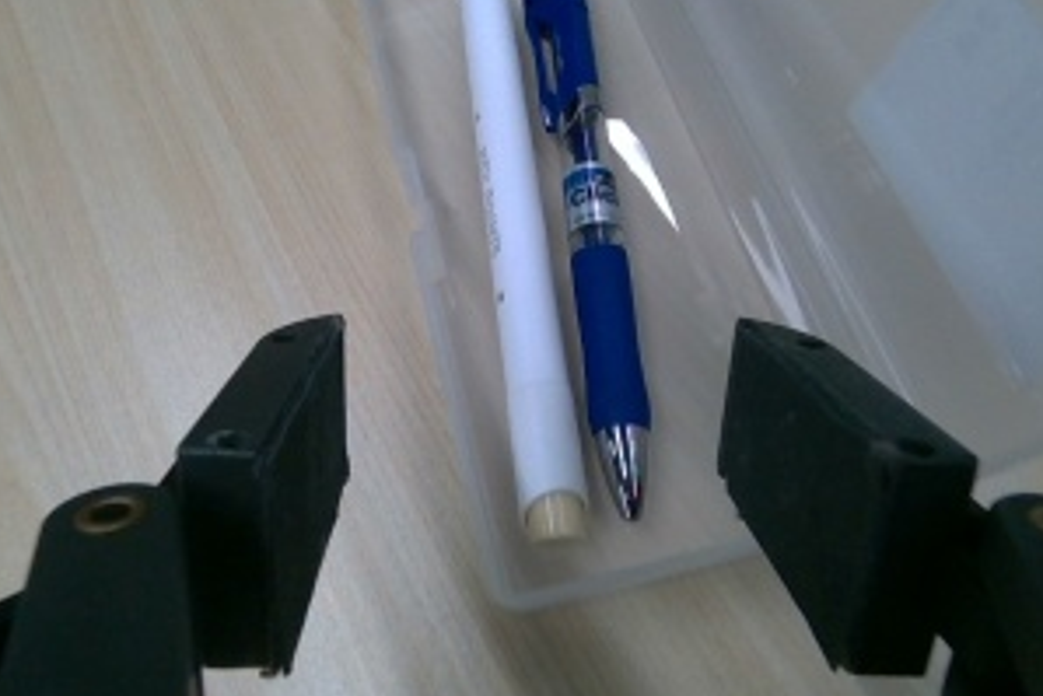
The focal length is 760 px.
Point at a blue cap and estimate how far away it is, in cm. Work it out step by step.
Pixel: (558, 26)
Endpoints: (532, 43), (591, 35)
Apparent size = √((591 - 532)² + (43 - 35)²) = 60 px
True size ≈ 1.5 cm
Depth = focal length · true size / apparent size = 760 · 1.5 / 60 = 19.0 cm
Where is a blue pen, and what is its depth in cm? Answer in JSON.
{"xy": [617, 410], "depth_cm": 14.1}
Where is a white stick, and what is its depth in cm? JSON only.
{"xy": [537, 375], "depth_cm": 14.6}
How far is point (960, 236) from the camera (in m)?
0.161
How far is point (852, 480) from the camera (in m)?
0.072
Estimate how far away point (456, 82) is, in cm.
19.6
